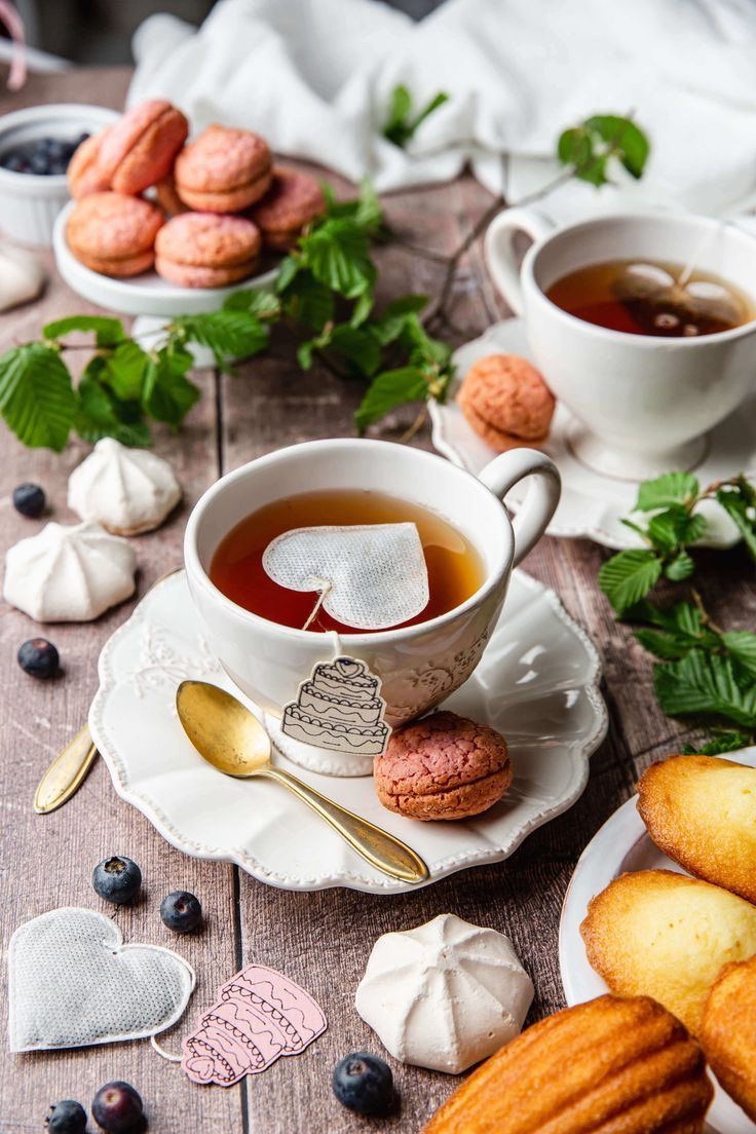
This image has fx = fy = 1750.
Looking at the picture, what's the actual width of the white meringue cookie seen at [444, 993]? -> 4.9 centimetres
I'm about to grab the white ceramic teacup seen at [389, 650]. How wide is it? -> 8.7 centimetres
is the white scalloped saucer seen at [280, 826] over 7.6 centimetres wide
Answer yes or no. -> yes
